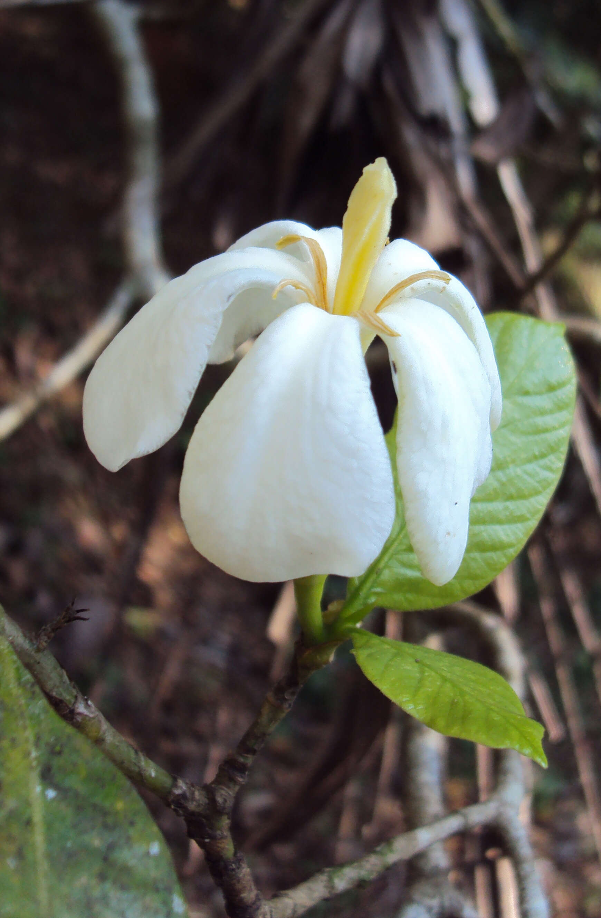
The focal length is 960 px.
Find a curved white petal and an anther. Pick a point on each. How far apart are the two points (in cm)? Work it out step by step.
Curved white petal: at (439, 431), depth ≈ 12.6 cm
Anther: at (316, 265), depth ≈ 14.3 cm
Difference in the image plane ≈ 3.0 cm
Depth difference = 14.3 − 12.6 = 1.7 cm
Total distance = √(difference in the image plane² + depth difference²) = √(3.0² + 1.7²) = 3.4 cm
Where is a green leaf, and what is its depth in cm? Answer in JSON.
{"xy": [505, 484], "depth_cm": 16.8}
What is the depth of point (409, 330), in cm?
13.4
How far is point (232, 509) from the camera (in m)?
0.116
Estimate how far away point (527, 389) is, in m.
0.180
